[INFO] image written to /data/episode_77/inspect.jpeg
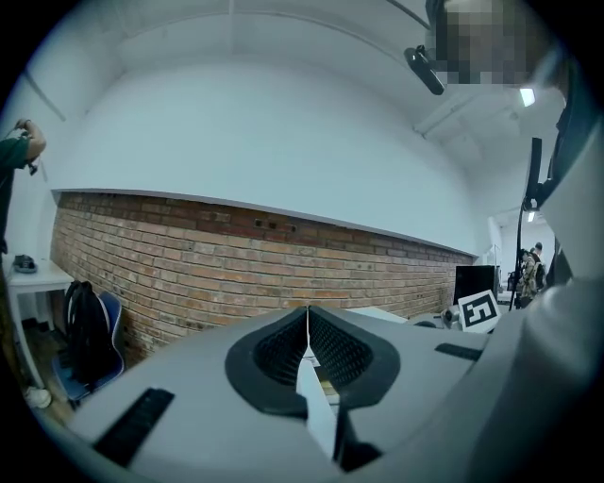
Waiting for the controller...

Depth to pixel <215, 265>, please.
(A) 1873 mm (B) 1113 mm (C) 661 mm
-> (C)
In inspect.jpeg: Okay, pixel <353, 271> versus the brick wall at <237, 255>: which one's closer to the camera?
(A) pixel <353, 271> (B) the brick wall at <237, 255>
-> (B)
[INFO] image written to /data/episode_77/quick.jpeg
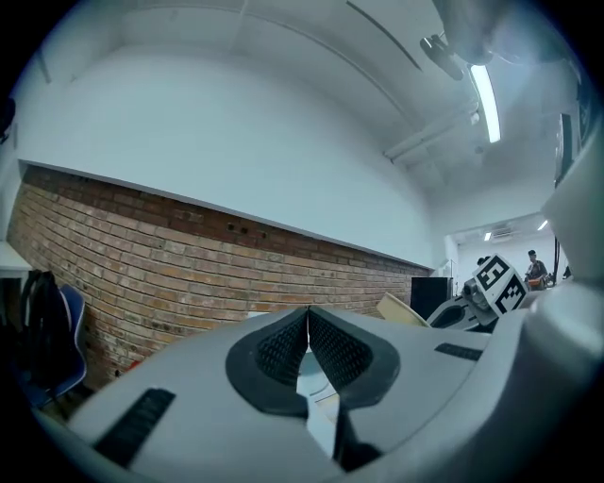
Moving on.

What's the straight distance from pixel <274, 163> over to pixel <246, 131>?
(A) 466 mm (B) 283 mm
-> (B)
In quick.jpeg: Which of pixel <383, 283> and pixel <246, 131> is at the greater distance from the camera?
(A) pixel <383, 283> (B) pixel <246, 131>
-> (A)
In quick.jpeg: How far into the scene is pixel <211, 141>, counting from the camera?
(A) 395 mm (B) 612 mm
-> (B)
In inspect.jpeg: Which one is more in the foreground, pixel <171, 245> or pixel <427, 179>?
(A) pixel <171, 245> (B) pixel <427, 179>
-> (A)
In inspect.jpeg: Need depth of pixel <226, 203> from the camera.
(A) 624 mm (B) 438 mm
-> (A)
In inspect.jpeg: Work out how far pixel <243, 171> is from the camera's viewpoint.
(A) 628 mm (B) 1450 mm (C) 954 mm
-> (A)
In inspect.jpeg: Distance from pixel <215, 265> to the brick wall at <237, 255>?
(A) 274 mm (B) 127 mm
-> (B)
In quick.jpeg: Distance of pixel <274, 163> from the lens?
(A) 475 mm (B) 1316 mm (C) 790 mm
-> (C)
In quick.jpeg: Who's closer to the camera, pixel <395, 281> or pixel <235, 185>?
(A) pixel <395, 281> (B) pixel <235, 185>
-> (B)
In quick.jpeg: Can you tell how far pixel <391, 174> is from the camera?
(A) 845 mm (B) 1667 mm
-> (B)
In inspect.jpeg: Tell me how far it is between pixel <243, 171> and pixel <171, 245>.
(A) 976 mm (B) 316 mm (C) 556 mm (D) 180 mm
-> (C)
